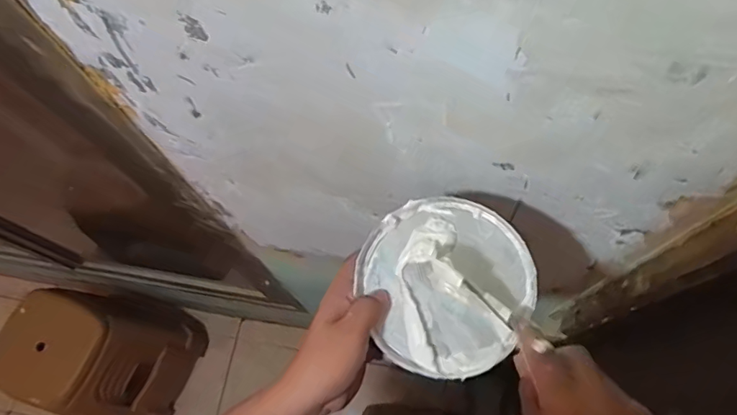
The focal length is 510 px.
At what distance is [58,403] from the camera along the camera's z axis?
1.287m

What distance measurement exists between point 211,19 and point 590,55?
0.250 m

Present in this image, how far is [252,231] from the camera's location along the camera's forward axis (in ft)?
2.804

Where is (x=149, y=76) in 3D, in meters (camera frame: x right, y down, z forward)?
(-0.185, -0.110, 0.440)

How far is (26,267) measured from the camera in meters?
1.797

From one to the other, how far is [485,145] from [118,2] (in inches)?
11.73

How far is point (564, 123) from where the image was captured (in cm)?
38.6

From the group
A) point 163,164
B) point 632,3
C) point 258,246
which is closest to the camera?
point 632,3

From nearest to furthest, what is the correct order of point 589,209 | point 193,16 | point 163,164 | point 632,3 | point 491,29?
1. point 632,3
2. point 491,29
3. point 193,16
4. point 589,209
5. point 163,164

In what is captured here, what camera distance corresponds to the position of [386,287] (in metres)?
0.457

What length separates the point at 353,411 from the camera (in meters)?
1.785

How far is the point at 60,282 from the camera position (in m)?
1.804

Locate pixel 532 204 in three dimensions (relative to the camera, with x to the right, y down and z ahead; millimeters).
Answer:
(171, -2, 531)

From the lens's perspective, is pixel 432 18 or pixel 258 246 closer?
pixel 432 18

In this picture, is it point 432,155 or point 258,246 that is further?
point 258,246

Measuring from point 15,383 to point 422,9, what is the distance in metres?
1.423

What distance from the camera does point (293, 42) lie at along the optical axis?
0.367m

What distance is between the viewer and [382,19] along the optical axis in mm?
324

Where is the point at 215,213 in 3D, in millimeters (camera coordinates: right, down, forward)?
(-233, 10, 787)

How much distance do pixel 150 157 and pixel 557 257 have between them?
60.5cm

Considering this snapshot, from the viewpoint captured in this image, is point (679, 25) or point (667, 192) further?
point (667, 192)

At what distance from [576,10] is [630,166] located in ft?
0.613

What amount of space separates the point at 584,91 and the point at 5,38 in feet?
1.542
